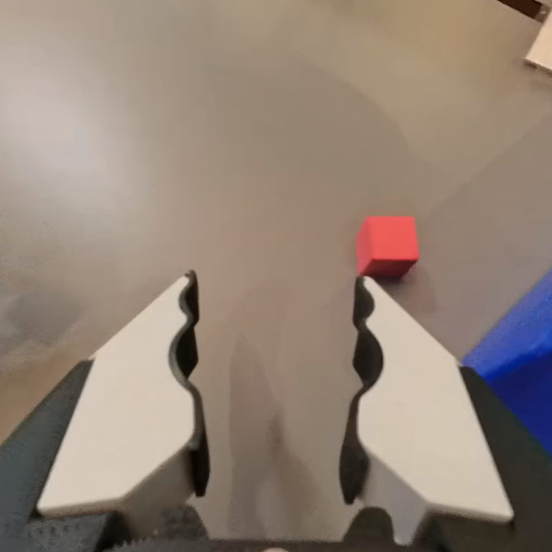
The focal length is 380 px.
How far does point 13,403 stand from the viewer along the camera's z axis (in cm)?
18.4

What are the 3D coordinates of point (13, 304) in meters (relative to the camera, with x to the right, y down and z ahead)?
(-0.141, 0.017, 0.203)

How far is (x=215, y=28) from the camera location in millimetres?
289

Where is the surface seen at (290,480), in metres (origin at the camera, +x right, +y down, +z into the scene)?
(0.007, 0.100, 0.175)

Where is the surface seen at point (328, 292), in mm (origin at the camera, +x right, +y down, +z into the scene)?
(29, 11, 214)

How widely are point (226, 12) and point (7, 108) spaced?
0.165 m

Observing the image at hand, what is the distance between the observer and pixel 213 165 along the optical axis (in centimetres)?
24.4

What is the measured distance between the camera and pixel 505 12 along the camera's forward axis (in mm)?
307

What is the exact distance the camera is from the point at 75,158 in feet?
0.792

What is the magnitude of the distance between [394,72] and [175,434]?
11.35 inches

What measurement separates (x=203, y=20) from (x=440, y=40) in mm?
172

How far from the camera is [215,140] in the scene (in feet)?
0.824

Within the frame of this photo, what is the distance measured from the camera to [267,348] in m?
0.200

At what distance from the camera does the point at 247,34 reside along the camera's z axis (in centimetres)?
28.8

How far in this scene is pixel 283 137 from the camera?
0.835 ft
